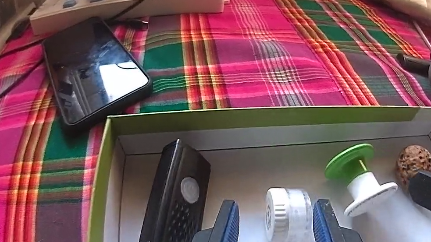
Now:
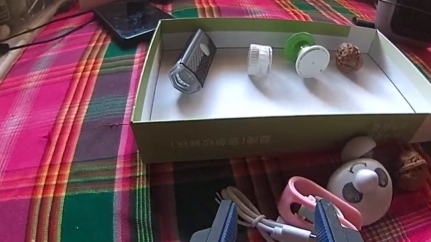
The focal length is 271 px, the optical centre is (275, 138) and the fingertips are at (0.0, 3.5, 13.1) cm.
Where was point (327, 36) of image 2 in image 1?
[385, 123]
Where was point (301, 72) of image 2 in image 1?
[351, 213]
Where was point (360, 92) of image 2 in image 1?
[424, 231]
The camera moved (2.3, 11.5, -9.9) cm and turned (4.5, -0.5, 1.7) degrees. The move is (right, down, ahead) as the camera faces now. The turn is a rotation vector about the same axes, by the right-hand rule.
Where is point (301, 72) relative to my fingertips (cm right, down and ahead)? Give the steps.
In image 1: (351, 213)
Lens distortion: small
With the camera's turn undone = (351, 213) rotated by (-4.5, 0.5, -1.7) degrees = (358, 234)
Parallax in y = 234 − 72 = 162 px
Pixels from centre = 234 − 138 = 96 px
Depth = (focal length × move down − pixels from centre × move ahead) / parallax = (271 × 11.5 − 96 × (-9.9)) / 162 = (3116.5 − (-950.4)) / 162 = 4066.9 / 162 = 25.1 cm
Right of the camera ≈ 2.4 cm
Down from the camera ≈ -6.3 cm
Offset = (right, down, depth) − fingertips = (2.4, -6.3, 25.1) − (0.0, 3.5, 13.1) = (2.4, -9.8, 12.0) cm
Is that point where the fingertips would close? no
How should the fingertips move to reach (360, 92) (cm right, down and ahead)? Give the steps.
In image 1: (424, 231)
Lens distortion: too large to triangulate
Depth ≈ 24.8 cm
Right of the camera ≈ 8.1 cm
Down from the camera ≈ -4.4 cm
Offset = (right, down, depth) − fingertips = (8.1, -4.4, 24.8) − (0.0, 3.5, 13.1) = (8.1, -7.9, 11.7) cm
Is that point where the fingertips would close? no
